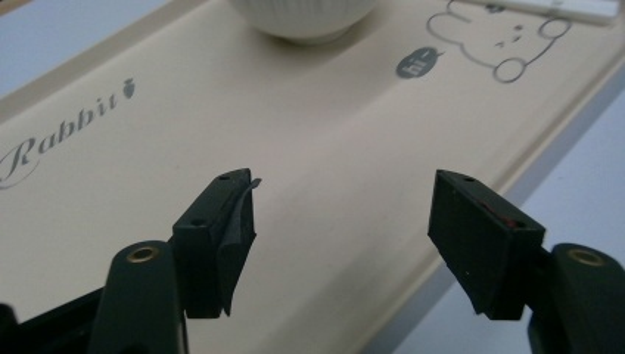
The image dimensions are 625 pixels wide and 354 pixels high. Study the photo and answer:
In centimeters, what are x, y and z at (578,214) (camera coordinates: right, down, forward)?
(14.0, 2.0, 16.7)

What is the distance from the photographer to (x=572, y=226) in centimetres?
16.6

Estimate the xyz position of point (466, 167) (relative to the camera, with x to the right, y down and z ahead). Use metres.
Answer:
(0.085, -0.005, 0.177)

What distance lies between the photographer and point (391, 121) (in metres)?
0.199

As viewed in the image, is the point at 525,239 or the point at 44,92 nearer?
the point at 525,239

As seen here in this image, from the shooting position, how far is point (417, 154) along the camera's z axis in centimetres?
18.4

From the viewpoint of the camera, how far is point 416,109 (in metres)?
0.201

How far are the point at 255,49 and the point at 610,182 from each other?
24.7 centimetres

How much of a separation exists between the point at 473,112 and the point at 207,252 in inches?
7.14

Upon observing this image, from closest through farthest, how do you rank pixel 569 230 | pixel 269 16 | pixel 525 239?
pixel 525 239 → pixel 569 230 → pixel 269 16

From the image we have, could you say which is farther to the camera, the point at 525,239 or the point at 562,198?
the point at 562,198

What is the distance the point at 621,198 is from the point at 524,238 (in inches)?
6.16

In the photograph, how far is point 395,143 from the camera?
7.47 inches

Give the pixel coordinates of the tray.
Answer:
(310, 148)

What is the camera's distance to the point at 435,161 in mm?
181

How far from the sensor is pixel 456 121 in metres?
0.192

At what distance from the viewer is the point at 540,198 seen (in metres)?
0.172
